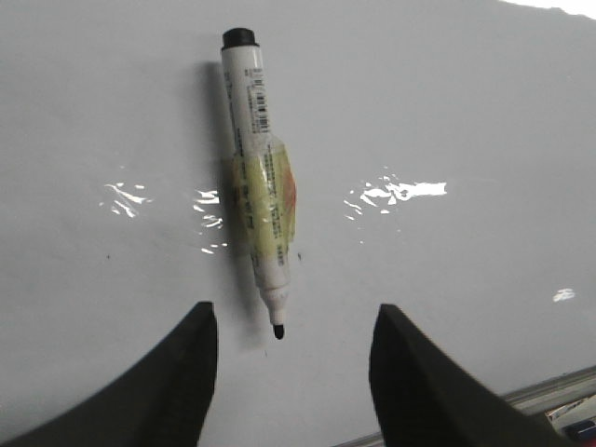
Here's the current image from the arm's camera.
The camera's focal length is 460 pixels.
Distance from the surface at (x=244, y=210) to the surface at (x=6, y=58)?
0.098 m
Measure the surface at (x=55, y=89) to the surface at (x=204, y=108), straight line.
0.054 m
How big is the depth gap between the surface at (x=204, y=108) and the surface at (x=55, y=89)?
0.026 m
